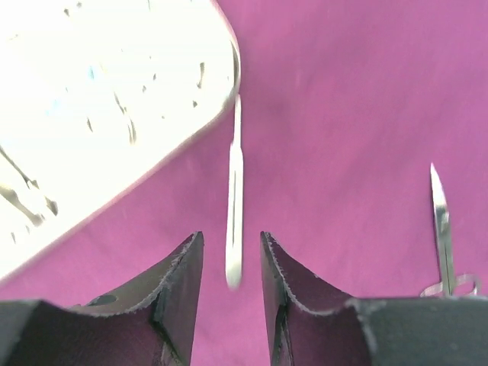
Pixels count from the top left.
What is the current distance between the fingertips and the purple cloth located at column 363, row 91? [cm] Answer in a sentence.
The distance from the fingertips to the purple cloth is 12.0 cm.
